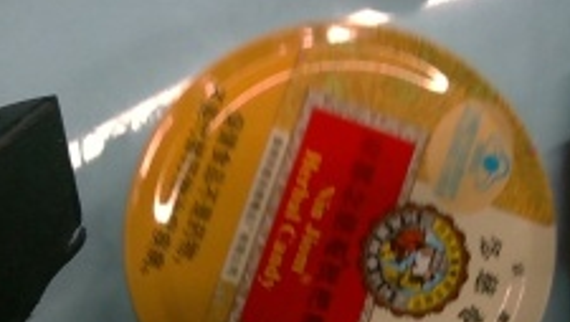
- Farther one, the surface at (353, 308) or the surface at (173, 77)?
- the surface at (173, 77)
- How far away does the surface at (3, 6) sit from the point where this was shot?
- 110 millimeters
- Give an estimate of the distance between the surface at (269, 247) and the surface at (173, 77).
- 44 millimeters
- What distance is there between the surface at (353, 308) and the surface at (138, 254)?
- 34 millimeters
